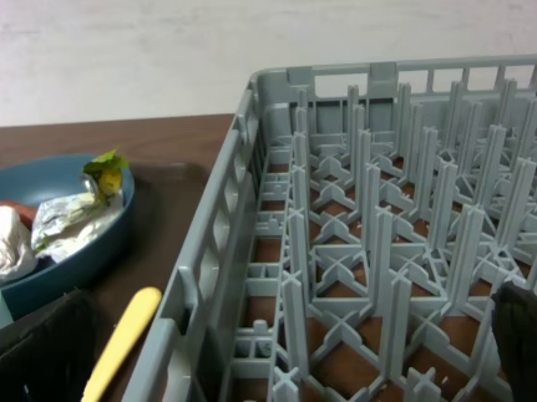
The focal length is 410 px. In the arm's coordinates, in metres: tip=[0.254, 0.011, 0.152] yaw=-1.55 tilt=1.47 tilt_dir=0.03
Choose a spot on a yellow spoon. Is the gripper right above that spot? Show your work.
Yellow spoon: pixel (142, 308)
Spot straight below the gripper: below the image
Error right in the image ≈ -0.122 m
Error up in the image ≈ 0.142 m
Image right, in the arm's axes = (cos(yaw), sin(yaw)) = (cos(-1.55), sin(-1.55)) = (0.021, -1.000)
Image up, in the arm's axes = (-sin(yaw), cos(yaw)) = (1.000, 0.021)
Move = error right × image right + error up × image up = -0.122 × (0.021, -1.000) + 0.142 × (1.000, 0.021) = (0.139, 0.125) m
Goal = tip + move = (0.254, 0.011) + (0.139, 0.125) = (0.393, 0.136) m
Distance to move = √(0.139² + 0.125²) = 0.187 m
Lined up (within 0.02 m)? 0.187 ≥ 0.02, so no
